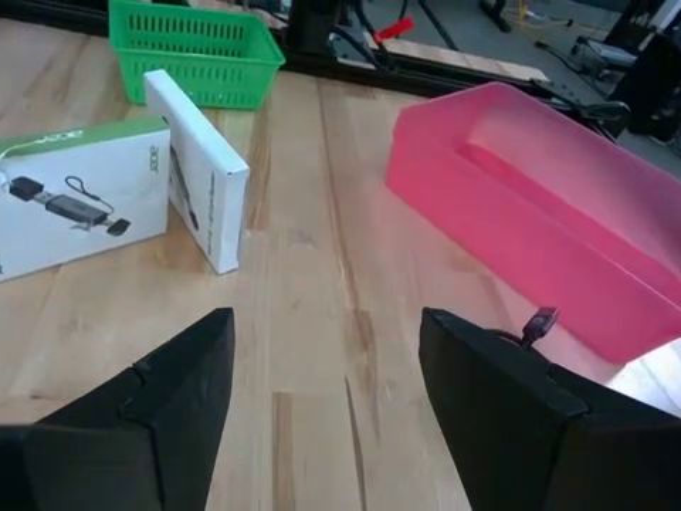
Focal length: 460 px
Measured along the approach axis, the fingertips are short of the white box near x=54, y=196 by fourteen centimetres.
